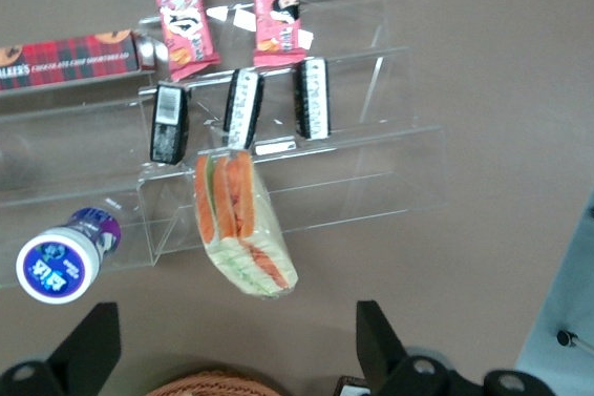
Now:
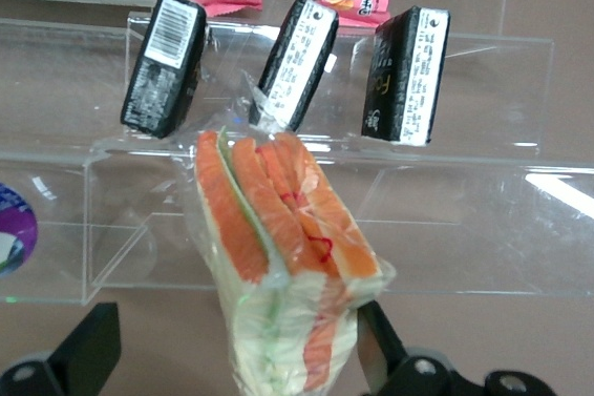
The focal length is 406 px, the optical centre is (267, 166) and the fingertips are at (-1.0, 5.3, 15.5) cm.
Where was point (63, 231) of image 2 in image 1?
[133, 228]
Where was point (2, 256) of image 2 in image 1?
[109, 245]
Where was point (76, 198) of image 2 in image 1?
[136, 208]
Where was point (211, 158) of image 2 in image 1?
[201, 176]
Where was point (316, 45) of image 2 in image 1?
[251, 95]
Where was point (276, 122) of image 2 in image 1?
[238, 142]
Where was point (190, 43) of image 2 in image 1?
[180, 109]
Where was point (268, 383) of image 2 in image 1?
[250, 285]
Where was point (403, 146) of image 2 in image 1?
[313, 140]
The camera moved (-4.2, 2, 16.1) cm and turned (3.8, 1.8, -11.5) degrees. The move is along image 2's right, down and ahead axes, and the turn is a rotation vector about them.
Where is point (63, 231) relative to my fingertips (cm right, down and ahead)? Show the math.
Match in image 1: (133, 228)
Lens distortion: small
With the camera's turn undone = (133, 228) rotated by (-3.8, -1.8, 11.5) degrees = (105, 227)
Shift in x = 105 - 63 = 42 px
Pixels from centre = 105 - 267 = -162 px
Depth = (focal length · move right - pixels from centre · move ahead) / shift = (406 · (-4.2) - (-162) · 16.1) / 42 = (-1705.2 - (-2608.2)) / 42 = 903 / 42 = 21.5 cm
Right of the camera = (x - centre x) · depth / focal length = (63 - 267) · 21.5 / 406 = -10.8 cm
Down from the camera = (y - centre y) · depth / focal length = (231 - 166) · 21.5 / 406 = 3.4 cm
Offset = (right, down, depth) - fingertips = (-10.8, 3.4, 21.5) - (-1.0, 5.3, 15.5) = (-9.8, -1.9, 6.0) cm
Is that point where the fingertips would close? no
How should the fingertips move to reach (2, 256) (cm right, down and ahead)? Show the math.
Match in image 1: (109, 245)
Lens distortion: small
With the camera's turn undone = (109, 245) rotated by (-3.8, -1.8, 11.5) degrees = (76, 239)
Shift in x = 76 - 2 = 74 px
Pixels from centre = 76 - 267 = -191 px
Depth = (focal length · move right - pixels from centre · move ahead) / shift = (406 · (-4.2) - (-191) · 16.1) / 74 = (-1705.2 - (-3075.1)) / 74 = 1369.9 / 74 = 18.5 cm
Right of the camera ≈ -12.2 cm
Down from the camera ≈ 4.2 cm
Offset = (right, down, depth) - fingertips = (-12.2, 4.2, 18.5) - (-1.0, 5.3, 15.5) = (-11.2, -1.1, 3.0) cm
Is that point where the fingertips would close? no
